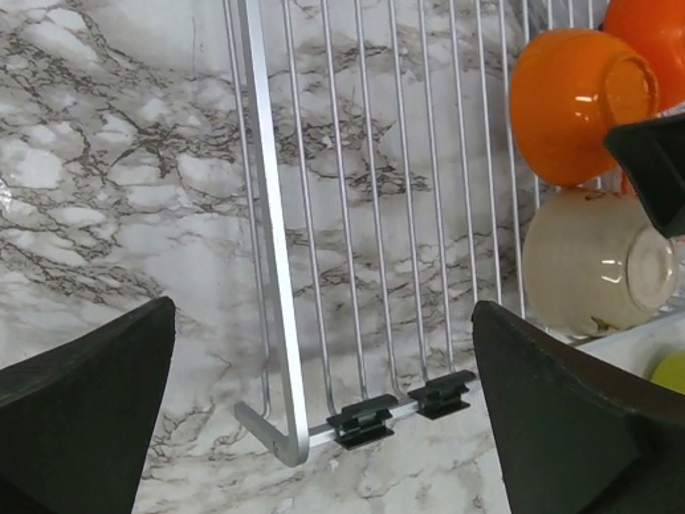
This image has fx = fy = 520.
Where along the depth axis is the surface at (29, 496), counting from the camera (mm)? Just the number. 82
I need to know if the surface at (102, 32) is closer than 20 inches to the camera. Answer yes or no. yes
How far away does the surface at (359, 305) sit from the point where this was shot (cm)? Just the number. 37.0
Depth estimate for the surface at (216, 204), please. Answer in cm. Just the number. 31.7
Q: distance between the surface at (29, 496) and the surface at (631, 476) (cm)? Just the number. 8.9
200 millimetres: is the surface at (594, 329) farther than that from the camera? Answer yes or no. yes
